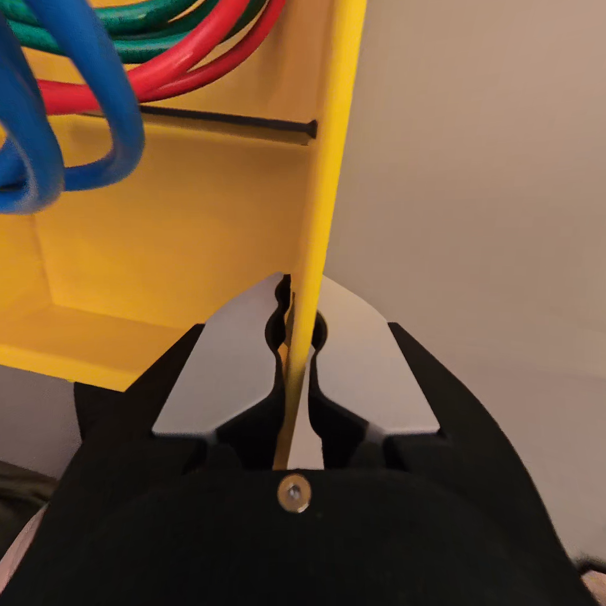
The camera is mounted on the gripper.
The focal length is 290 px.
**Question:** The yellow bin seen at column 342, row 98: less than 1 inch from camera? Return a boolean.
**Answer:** False

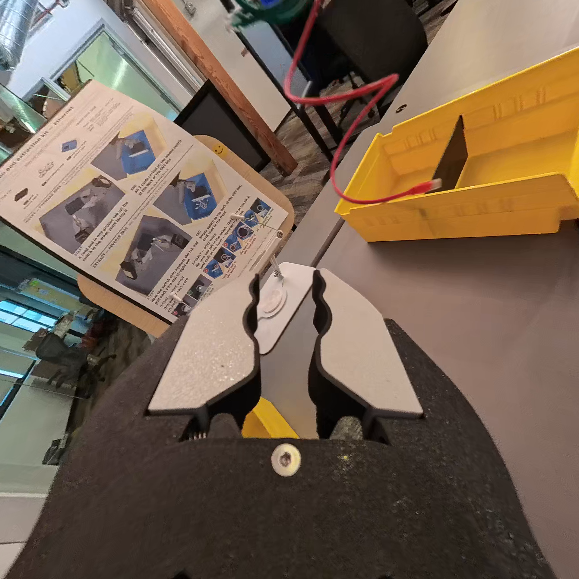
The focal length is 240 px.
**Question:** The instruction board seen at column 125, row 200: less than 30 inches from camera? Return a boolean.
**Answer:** True

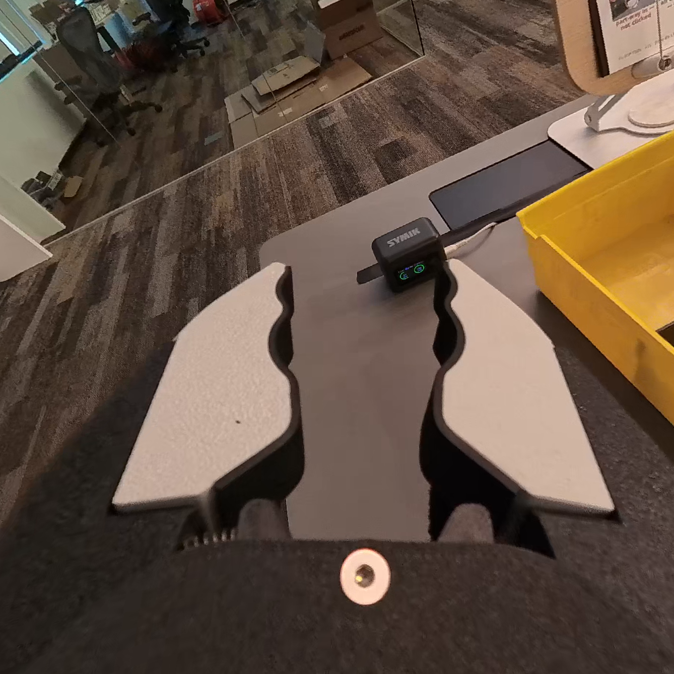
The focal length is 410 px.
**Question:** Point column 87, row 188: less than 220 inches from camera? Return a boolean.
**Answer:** True

